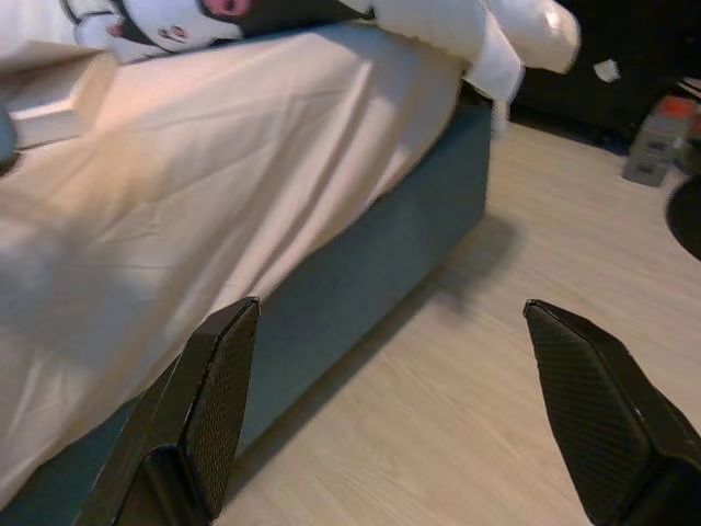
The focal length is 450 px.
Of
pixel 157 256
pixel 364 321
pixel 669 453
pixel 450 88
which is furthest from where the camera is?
pixel 364 321

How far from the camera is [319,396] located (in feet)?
2.23

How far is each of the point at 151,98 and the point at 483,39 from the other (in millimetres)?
263

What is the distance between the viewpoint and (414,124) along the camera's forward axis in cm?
46.8

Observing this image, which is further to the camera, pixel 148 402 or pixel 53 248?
pixel 53 248

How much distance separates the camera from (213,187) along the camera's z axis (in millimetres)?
326

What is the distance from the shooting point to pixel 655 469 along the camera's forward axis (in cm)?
6.5

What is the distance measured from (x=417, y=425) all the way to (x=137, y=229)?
0.48 meters

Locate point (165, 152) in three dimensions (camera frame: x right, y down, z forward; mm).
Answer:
(-123, -71, 299)

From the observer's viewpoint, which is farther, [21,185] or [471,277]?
[471,277]

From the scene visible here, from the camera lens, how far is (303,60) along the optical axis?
35.8 cm

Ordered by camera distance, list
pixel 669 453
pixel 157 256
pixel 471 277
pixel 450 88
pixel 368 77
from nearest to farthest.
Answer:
pixel 669 453 < pixel 157 256 < pixel 368 77 < pixel 450 88 < pixel 471 277

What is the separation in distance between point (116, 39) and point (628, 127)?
982 millimetres

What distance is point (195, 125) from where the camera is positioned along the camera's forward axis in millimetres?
311

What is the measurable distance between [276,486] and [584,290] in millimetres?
590

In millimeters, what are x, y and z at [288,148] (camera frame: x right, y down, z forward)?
(-50, -89, 361)

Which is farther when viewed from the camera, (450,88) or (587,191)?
(587,191)

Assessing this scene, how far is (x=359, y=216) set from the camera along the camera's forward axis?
0.48m

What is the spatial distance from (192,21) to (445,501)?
59.0 cm

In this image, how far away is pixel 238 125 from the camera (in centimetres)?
32.8

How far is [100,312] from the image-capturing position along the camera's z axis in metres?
0.29

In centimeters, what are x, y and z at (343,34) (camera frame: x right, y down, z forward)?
(-0.5, -19.0, 37.7)

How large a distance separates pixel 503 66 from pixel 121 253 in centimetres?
32.4
